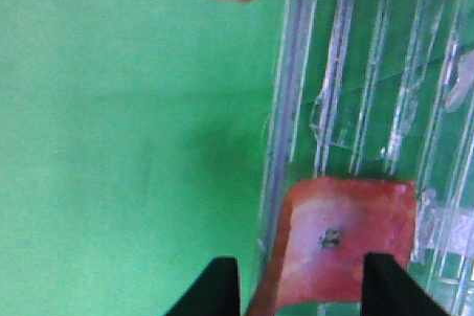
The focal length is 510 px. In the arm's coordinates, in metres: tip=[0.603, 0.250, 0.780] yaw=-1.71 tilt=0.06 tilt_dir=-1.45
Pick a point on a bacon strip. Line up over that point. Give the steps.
Bacon strip: at (347, 244)
Going straight down, the gripper lands at: (289, 214)
Offset right in the image ≈ 0.019 m
Offset up in the image ≈ -0.010 m
Image right, in the arm's axes = (cos(yaw), sin(yaw)) = (cos(-1.71), sin(-1.71)) = (-0.139, -0.990)
Image up, in the arm's axes = (-sin(yaw), cos(yaw)) = (0.990, -0.139)
Move = offset right * image right + offset up * image up = 0.019 * (-0.139, -0.990) + (-0.010) * (0.990, -0.139) = (-0.013, -0.017) m
New position = tip + move = (0.603, 0.250) + (-0.013, -0.017) = (0.590, 0.233) m
Distance to move = sqrt((-0.013)^2 + (-0.017)^2) = 0.021 m
Already lined up (within 0.02 m)? 0.021 >= 0.02, so no
